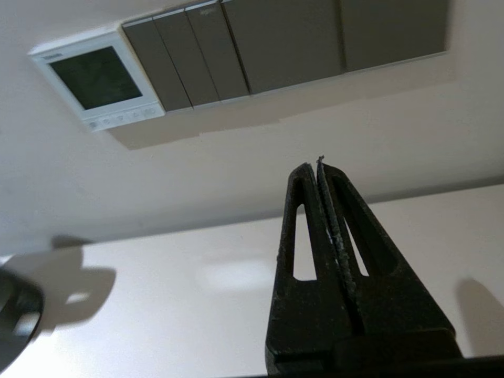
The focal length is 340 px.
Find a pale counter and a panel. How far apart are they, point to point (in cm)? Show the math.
Pale counter: pixel (458, 251), depth ≈ 35.5 cm
Panel: pixel (95, 79), depth ≈ 30.9 cm
Difference in the image plane ≈ 39.5 cm
Depth difference = 35.5 − 30.9 = 4.6 cm
Straight-line distance = √(difference in the image plane² + depth difference²) = √(39.5² + 4.6²) = 39.8 cm
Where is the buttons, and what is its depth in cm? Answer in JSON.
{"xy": [123, 118], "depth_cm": 34.0}
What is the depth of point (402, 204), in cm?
41.2
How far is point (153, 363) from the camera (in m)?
0.36
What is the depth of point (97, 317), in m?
0.41
